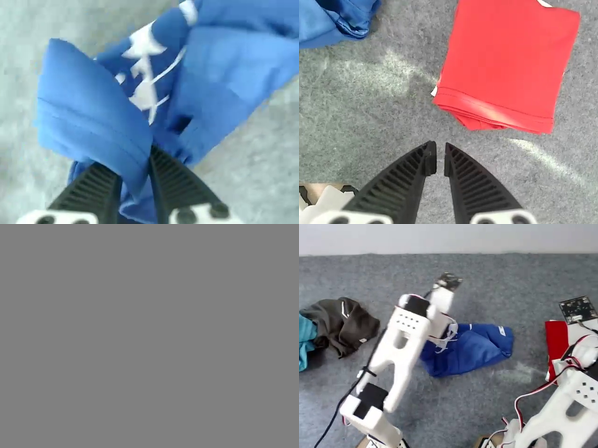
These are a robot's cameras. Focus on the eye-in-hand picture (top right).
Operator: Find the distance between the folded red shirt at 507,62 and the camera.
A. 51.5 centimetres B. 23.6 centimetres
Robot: B
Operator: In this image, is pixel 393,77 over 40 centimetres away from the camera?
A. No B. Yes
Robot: A
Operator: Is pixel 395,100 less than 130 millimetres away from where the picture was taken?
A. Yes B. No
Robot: B
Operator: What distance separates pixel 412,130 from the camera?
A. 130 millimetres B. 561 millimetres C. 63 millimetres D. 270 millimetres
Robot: D
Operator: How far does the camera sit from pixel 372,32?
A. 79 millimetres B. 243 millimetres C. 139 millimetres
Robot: B
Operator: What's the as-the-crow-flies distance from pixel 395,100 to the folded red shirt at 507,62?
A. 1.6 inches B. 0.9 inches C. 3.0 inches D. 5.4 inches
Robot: D
